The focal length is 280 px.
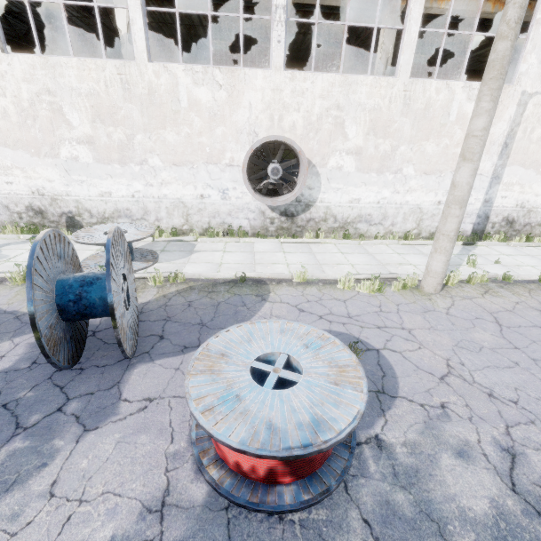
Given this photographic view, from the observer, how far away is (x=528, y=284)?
25.9 feet

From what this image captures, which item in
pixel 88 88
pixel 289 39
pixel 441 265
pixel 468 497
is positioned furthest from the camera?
pixel 289 39

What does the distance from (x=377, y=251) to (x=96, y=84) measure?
10.5 m

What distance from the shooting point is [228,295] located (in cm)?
675

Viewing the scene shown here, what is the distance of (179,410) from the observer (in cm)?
380

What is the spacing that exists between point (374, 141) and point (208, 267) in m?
7.21

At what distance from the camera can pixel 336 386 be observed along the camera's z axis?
312cm

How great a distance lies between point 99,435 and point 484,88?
340 inches

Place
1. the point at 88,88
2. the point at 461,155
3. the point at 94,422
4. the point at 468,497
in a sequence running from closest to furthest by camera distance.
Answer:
the point at 468,497 < the point at 94,422 < the point at 461,155 < the point at 88,88

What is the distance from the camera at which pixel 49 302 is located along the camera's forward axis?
3.82 meters

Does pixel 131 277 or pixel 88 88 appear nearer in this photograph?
pixel 131 277

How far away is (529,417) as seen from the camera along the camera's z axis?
388 centimetres

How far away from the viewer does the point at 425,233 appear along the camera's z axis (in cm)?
1145

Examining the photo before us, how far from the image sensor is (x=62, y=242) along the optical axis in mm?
4462

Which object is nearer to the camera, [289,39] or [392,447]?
[392,447]

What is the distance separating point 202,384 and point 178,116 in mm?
9059

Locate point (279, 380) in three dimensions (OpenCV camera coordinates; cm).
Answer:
(12, 150, 383)

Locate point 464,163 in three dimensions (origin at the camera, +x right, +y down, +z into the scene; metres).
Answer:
(4.14, -2.27, 6.08)

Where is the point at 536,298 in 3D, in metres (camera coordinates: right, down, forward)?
(6.76, 0.71, 7.17)

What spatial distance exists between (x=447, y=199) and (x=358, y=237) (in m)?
4.87

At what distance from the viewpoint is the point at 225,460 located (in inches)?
123

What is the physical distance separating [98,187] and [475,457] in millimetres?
11928

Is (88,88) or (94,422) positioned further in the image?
(88,88)
